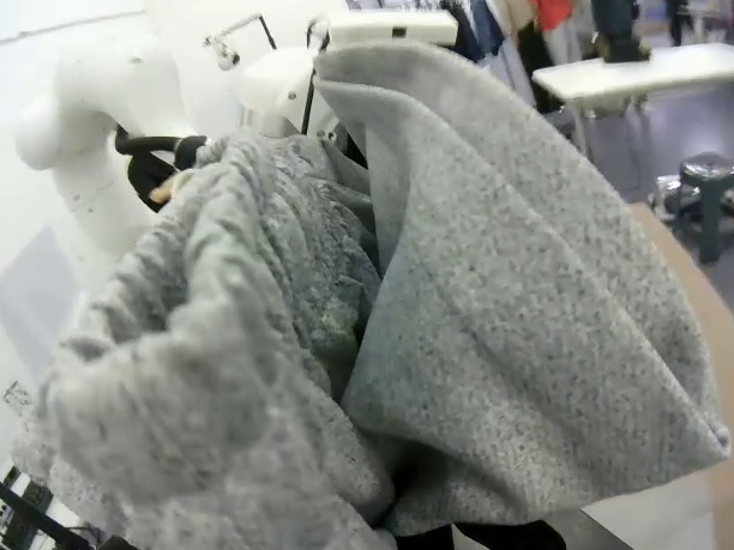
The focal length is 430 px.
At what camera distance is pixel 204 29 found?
2.765 m

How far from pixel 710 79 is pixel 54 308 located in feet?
7.484

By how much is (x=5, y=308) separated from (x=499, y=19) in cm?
416.2

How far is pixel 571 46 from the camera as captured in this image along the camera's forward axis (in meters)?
3.073

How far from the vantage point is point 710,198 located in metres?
1.442

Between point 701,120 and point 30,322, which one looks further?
point 701,120

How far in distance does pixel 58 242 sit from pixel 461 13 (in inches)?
143.39

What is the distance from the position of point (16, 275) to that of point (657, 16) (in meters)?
6.194

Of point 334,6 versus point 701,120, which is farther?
point 334,6

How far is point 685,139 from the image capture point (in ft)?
7.807

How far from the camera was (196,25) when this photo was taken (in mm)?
2734

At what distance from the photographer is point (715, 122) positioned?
94.74 inches

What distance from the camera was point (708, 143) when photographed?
7.299 feet

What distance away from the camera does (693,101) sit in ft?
9.314

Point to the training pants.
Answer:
(461, 331)

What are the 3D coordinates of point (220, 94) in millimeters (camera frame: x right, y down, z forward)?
(-872, -1080, 2341)

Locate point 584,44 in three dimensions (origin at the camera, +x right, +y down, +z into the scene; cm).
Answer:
(196.2, -208.4, 320.4)
